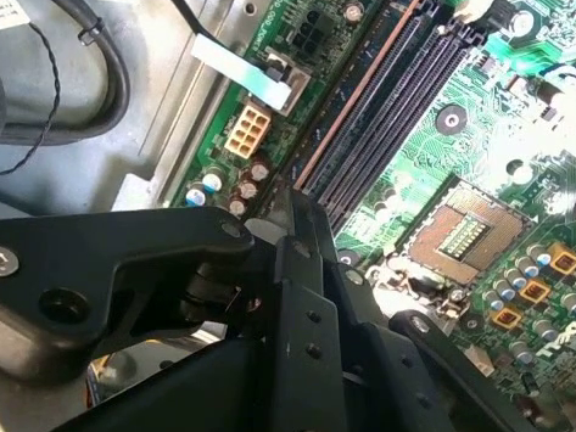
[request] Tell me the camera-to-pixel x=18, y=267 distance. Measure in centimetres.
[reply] 7.0 cm
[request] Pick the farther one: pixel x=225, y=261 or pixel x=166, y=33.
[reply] Pixel x=166, y=33
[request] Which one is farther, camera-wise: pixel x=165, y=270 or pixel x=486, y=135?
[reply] Pixel x=486, y=135
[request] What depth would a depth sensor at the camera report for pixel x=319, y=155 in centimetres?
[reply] 17.2 cm
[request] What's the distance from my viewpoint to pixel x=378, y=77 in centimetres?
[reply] 17.4 cm
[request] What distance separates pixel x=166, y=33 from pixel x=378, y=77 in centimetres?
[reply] 8.3 cm
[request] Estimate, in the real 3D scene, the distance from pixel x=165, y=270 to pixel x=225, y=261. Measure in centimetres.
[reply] 1.5 cm
